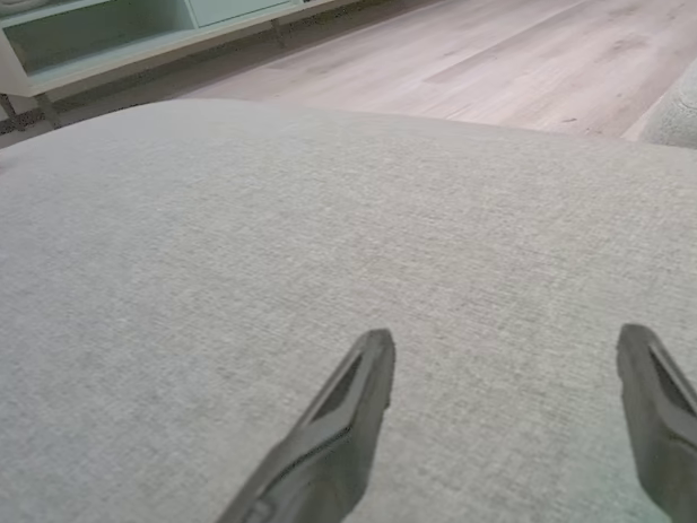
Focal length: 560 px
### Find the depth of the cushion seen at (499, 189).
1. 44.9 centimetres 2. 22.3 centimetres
2. 22.3 centimetres

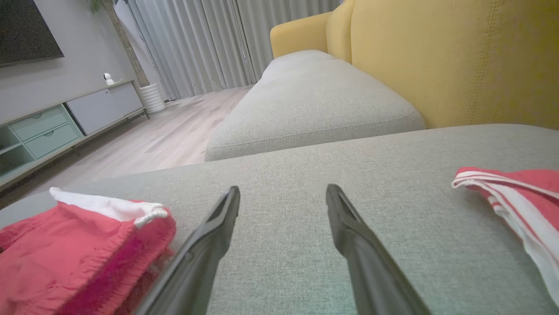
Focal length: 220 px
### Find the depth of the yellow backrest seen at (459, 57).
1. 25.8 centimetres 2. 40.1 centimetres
2. 40.1 centimetres

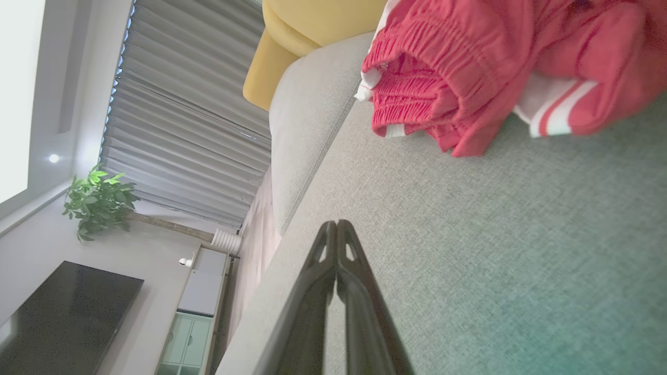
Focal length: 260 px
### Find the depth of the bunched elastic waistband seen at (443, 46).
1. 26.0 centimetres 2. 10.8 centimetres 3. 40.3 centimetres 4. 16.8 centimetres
2. 10.8 centimetres

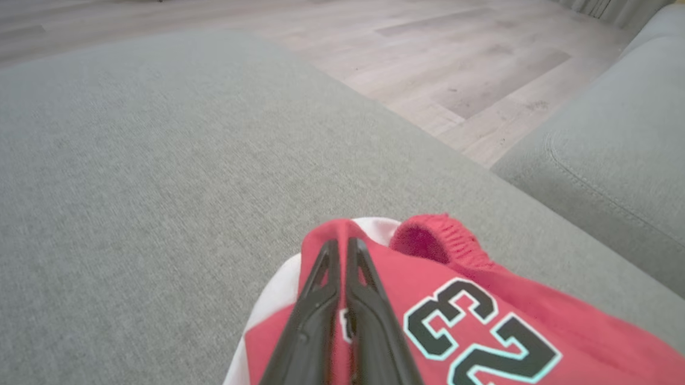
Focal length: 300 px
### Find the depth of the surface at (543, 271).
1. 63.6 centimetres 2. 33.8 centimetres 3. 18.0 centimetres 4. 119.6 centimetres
3. 18.0 centimetres

